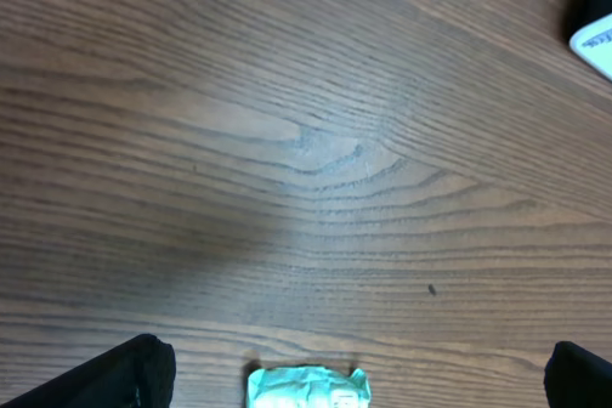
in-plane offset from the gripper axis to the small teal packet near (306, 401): Left 2.9 centimeters, down 13.0 centimeters.
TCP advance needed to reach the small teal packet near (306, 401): 9.4 centimeters.
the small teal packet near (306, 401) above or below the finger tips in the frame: Below.
